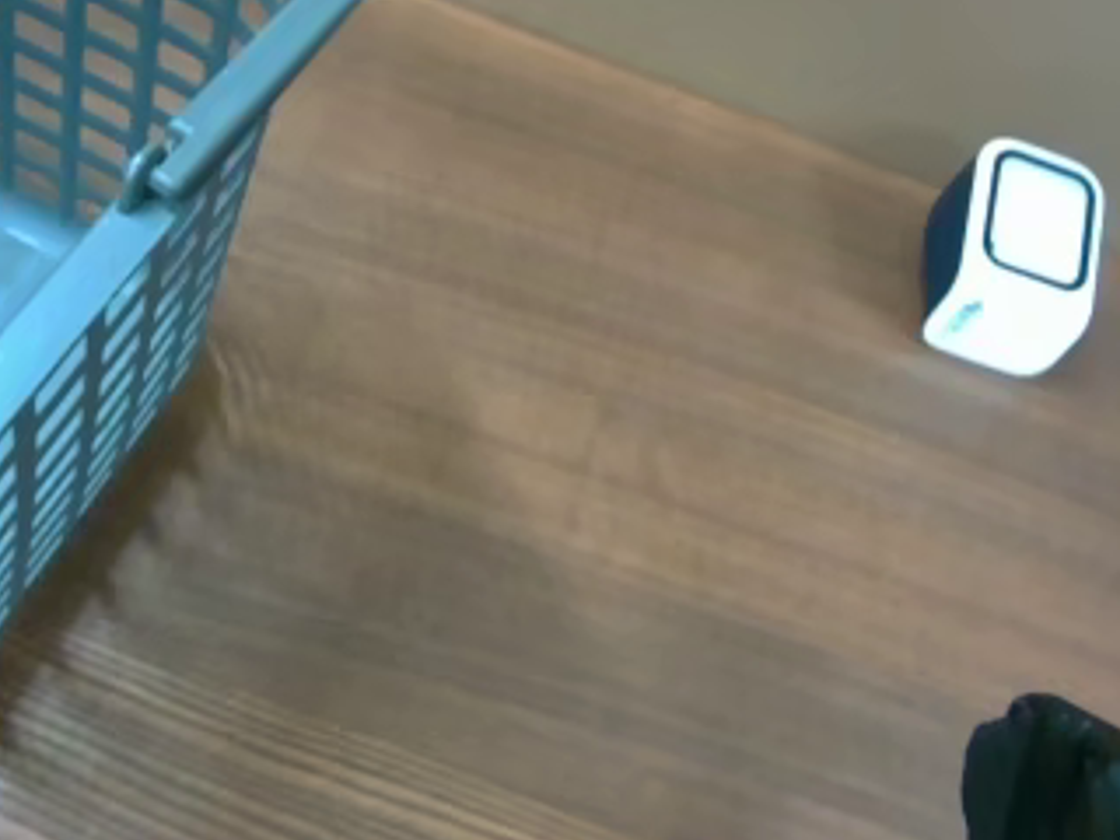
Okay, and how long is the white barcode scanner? It comes to about 14.6 centimeters.
